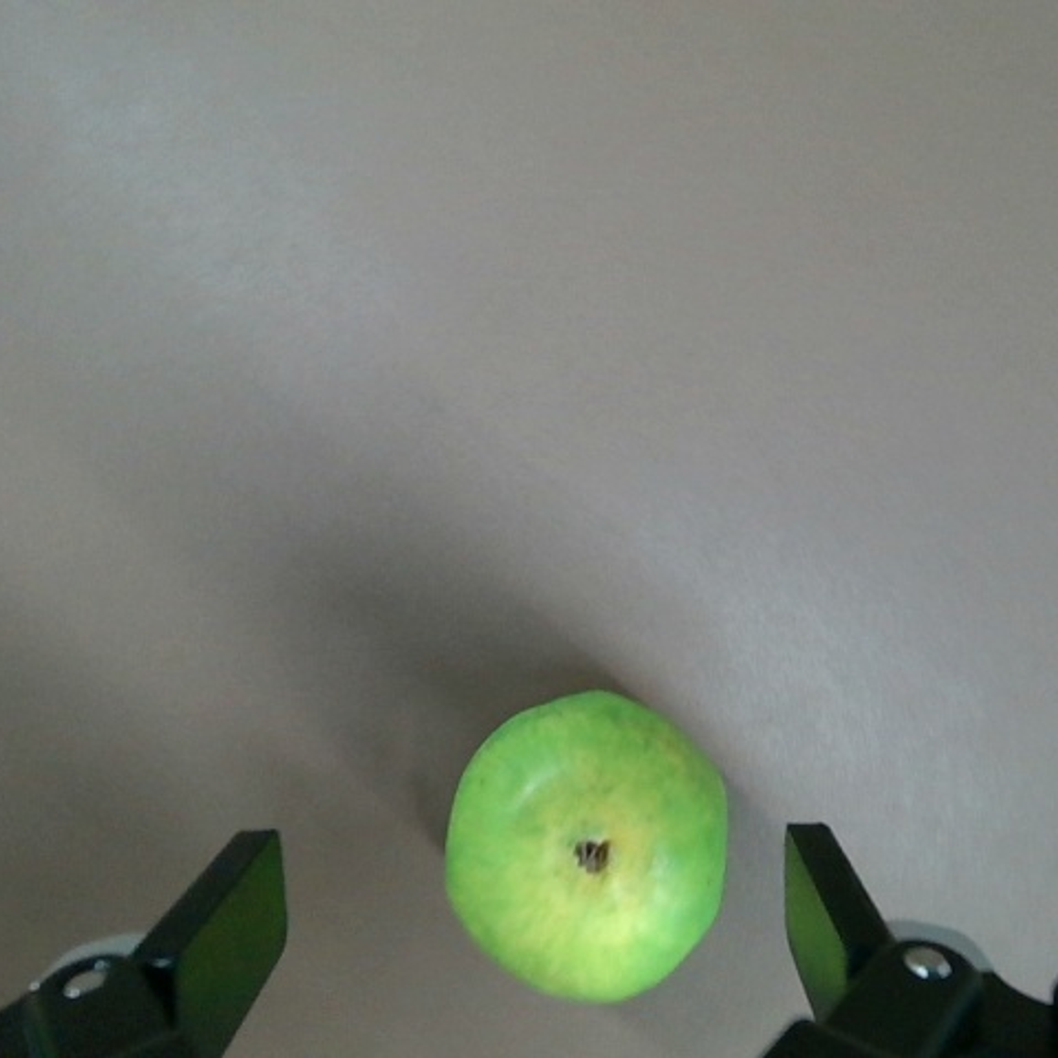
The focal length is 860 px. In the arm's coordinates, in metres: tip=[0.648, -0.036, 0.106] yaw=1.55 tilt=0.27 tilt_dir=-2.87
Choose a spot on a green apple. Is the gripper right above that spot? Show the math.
Green apple: at (589, 816)
Where the gripper would land: (558, 805)
Gap right in the image ≈ 0.007 m
Gap up in the image ≈ -0.003 m
Image right, in the arm's axes = (cos(yaw), sin(yaw)) = (cos(1.55), sin(1.55)) = (0.021, 1.000)
Image up, in the arm's axes = (-sin(yaw), cos(yaw)) = (-1.000, 0.021)
Move = gap right * image right + gap up * image up = 0.007 * (0.021, 1.000) + (-0.003) * (-1.000, 0.021) = (0.003, 0.007) m
Target = tip + move = (0.648, -0.036) + (0.003, 0.007) = (0.651, -0.029) m
Distance to move = sqrt(0.003^2 + 0.007^2) = 0.008 m
Lined up (within 0.02 m)? 0.008 < 0.02, so yes
